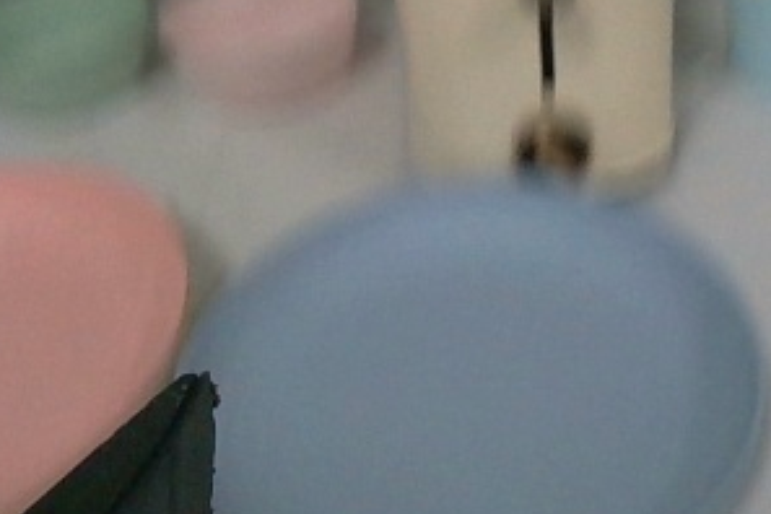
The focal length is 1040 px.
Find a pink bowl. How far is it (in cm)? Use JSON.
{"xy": [260, 55], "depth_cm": 57.3}
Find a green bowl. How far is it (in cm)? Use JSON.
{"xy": [35, 68], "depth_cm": 57.4}
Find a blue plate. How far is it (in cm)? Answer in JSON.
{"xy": [491, 408], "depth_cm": 40.7}
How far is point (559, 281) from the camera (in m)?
0.46
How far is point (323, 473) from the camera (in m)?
0.39
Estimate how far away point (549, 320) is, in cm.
44.4
